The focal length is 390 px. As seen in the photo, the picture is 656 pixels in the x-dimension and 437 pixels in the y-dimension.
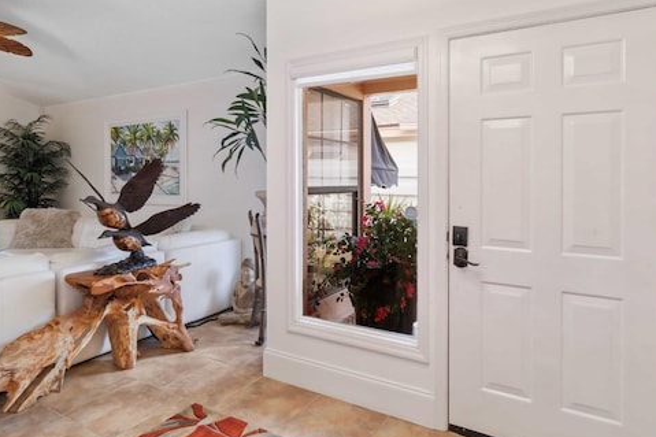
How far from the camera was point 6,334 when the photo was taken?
2.54 m

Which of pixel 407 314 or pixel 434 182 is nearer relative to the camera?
pixel 434 182

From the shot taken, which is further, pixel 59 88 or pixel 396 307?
pixel 59 88

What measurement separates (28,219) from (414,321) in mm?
4805

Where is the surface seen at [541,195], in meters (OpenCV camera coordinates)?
(0.99, -0.11, 1.77)

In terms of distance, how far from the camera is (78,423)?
224 centimetres

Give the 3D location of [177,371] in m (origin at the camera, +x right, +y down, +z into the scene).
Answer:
(-1.03, 1.04, 2.83)

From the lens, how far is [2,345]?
2.52 meters

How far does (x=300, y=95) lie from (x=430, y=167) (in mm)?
1027

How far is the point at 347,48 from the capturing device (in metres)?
2.22

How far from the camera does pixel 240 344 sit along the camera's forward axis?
329 cm

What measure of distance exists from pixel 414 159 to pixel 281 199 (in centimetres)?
309

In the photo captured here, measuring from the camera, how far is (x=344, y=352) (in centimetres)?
241

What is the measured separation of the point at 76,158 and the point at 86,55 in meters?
2.24

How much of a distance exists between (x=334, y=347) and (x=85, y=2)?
3.42 meters

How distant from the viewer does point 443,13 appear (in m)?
1.92

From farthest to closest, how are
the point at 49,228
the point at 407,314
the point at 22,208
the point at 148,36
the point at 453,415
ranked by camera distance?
the point at 22,208, the point at 49,228, the point at 148,36, the point at 407,314, the point at 453,415

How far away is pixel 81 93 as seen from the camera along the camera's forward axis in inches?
217

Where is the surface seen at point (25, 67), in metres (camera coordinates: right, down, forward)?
(-3.73, -1.87, 4.89)

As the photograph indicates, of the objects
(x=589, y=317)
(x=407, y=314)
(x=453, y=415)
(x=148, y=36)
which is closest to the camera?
(x=589, y=317)

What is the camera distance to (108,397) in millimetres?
2506

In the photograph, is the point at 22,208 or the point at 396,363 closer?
the point at 396,363

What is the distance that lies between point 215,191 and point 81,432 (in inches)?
109
